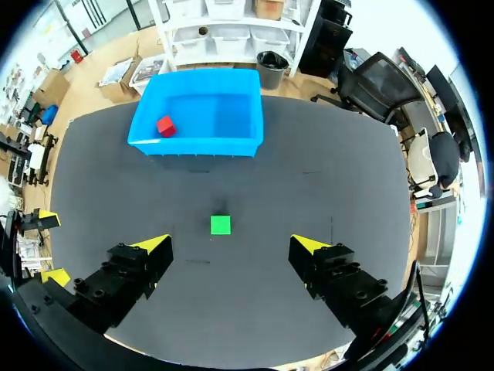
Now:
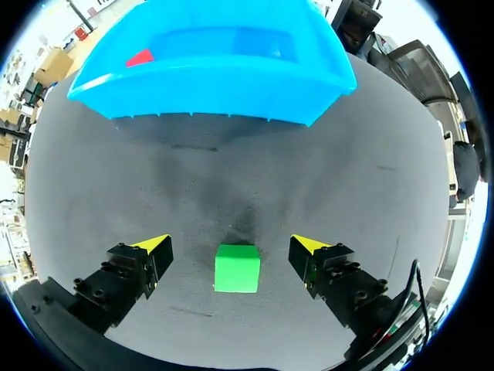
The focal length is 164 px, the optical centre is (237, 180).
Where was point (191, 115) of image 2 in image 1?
[196, 155]
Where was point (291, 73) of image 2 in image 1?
[235, 141]
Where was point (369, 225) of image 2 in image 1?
[296, 205]
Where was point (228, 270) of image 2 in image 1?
[216, 221]
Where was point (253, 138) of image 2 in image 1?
[226, 166]
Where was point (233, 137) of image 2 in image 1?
[217, 166]
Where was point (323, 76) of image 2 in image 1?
[247, 140]
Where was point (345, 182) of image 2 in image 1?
[275, 183]
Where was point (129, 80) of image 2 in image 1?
[171, 142]
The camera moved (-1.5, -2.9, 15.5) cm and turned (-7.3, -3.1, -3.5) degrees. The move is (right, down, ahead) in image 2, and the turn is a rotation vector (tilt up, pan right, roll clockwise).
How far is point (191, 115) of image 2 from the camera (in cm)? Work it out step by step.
Match in image 1: (196, 155)
Lens distortion: too large to triangulate
Depth by eye ≈ 13.4 cm
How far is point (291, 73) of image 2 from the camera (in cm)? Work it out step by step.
Match in image 1: (235, 141)
Lens distortion: too large to triangulate
Depth by eye ≈ 6.8 cm
